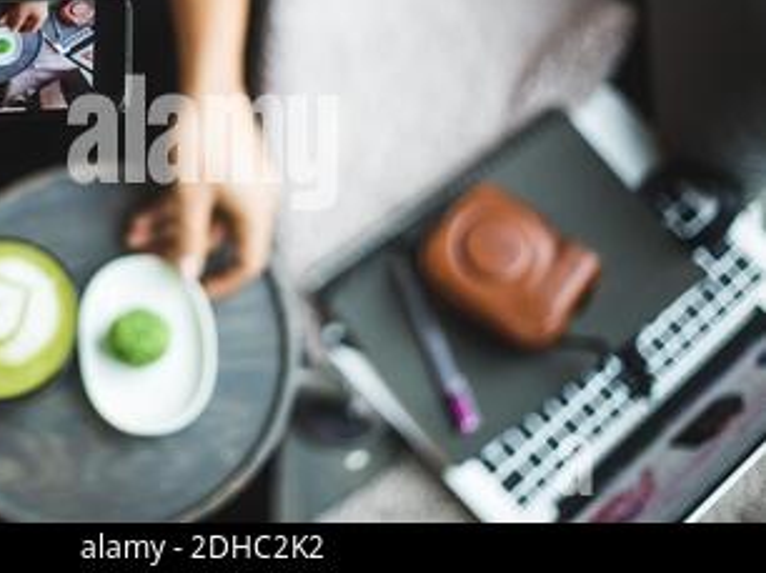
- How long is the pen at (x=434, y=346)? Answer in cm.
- Best guess, 12.4 cm.
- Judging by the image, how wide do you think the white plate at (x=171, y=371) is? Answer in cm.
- Close to 8.9 cm.
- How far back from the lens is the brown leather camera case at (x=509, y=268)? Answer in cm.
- Estimated at 103.5 cm.
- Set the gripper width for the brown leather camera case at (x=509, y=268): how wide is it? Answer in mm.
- My estimate is 100 mm.
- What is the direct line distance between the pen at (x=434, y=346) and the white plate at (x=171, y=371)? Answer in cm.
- approx 16.9 cm
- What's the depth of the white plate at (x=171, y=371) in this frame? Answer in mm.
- Around 1076 mm.
